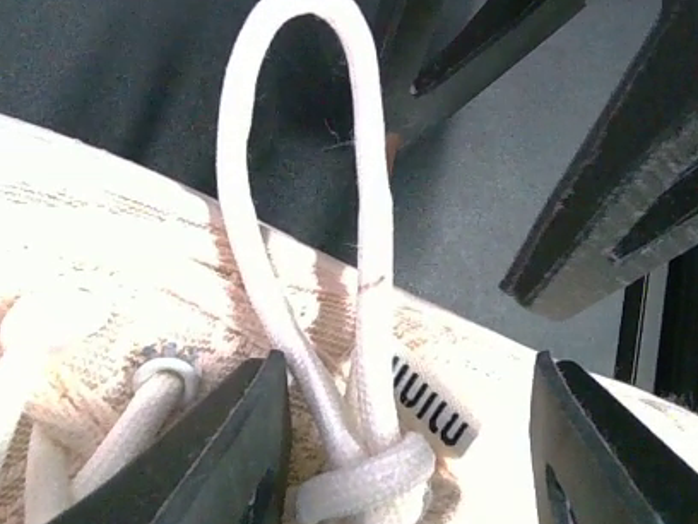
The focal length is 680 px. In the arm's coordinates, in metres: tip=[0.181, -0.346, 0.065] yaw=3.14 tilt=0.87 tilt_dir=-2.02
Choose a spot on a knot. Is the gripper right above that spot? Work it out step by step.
Knot: at (387, 476)
Where the gripper would land: (409, 396)
Offset right in the picture: about -0.006 m
Offset up in the picture: about -0.009 m
Picture right, in the arm's axes = (cos(yaw), sin(yaw)) = (cos(3.14), sin(3.14)) = (-1.000, 0.002)
Picture up, in the arm's axes = (-sin(yaw), cos(yaw)) = (-0.002, -1.000)
Move = offset right * picture right + offset up * picture up = -0.006 * (-1.000, 0.002) + (-0.009) * (-0.002, -1.000) = (0.006, 0.009) m
Target = tip + move = (0.181, -0.346) + (0.006, 0.009) = (0.187, -0.337) m
Length of the move = sqrt(0.006^2 + 0.009^2) = 0.011 m
Lined up (within 0.02 m)? 0.011 < 0.02, so yes
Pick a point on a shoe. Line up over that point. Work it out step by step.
Shoe: at (55, 297)
Where the gripper would land: (409, 396)
Offset right in the picture: about -0.047 m
Offset up in the picture: about 0.013 m
Picture right, in the arm's axes = (cos(yaw), sin(yaw)) = (cos(3.14), sin(3.14)) = (-1.000, 0.002)
Picture up, in the arm's axes = (-sin(yaw), cos(yaw)) = (-0.002, -1.000)
Move = offset right * picture right + offset up * picture up = -0.047 * (-1.000, 0.002) + 0.013 * (-0.002, -1.000) = (0.047, -0.013) m
Target = tip + move = (0.181, -0.346) + (0.047, -0.013) = (0.228, -0.359) m
Length of the move = sqrt(0.047^2 + (-0.013)^2) = 0.049 m
Lined up to begin with (within 0.02 m)? 0.049 >= 0.02, so no
